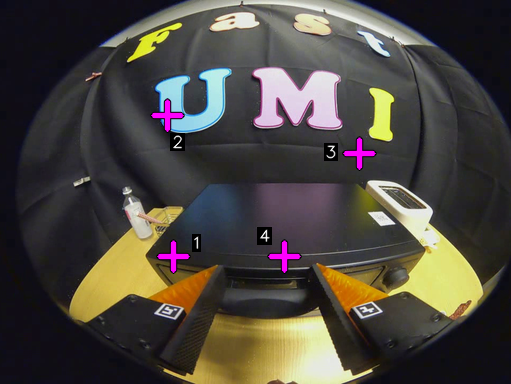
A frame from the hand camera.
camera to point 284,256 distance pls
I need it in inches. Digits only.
6
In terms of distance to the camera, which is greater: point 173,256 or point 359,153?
point 359,153
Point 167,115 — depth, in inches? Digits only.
23
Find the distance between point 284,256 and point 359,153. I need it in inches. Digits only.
28
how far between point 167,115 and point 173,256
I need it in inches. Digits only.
27
